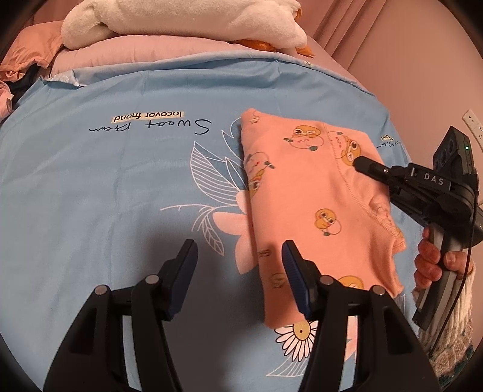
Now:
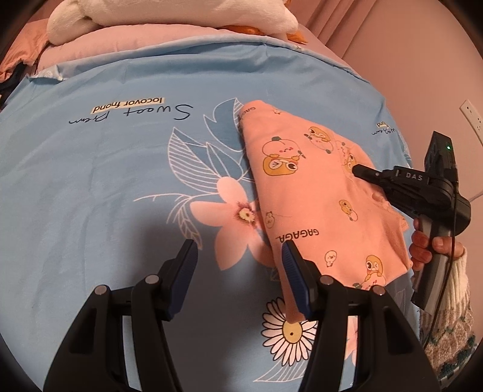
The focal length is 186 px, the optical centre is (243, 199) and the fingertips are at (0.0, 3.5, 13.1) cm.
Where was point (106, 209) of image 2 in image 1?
[132, 218]
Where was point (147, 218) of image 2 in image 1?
[173, 227]
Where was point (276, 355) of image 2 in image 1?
[287, 351]
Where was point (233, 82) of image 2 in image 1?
[247, 98]
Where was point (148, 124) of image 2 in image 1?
[169, 138]
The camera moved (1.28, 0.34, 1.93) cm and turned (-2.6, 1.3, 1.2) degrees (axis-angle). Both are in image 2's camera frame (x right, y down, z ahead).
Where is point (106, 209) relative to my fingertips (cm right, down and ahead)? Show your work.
Match in image 1: (132, 218)
Lens distortion: too large to triangulate
Depth ~ 12.6 cm
Right of the camera ~ -11.5 cm
Down from the camera ~ 0.9 cm
From the fingertips = (right, down, depth) - fingertips = (-11.5, 0.9, 12.6) - (0.0, 3.5, 13.1) = (-11.5, -2.6, -0.5) cm
Between the fingers? no
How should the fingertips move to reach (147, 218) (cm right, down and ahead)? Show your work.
Match in image 1: (173, 227)
Lens distortion: too large to triangulate
Depth ~ 13.6 cm
Right of the camera ~ -7.7 cm
Down from the camera ~ 1.6 cm
From the fingertips = (right, down, depth) - fingertips = (-7.7, 1.6, 13.6) - (0.0, 3.5, 13.1) = (-7.7, -1.9, 0.5) cm
Between the fingers? no
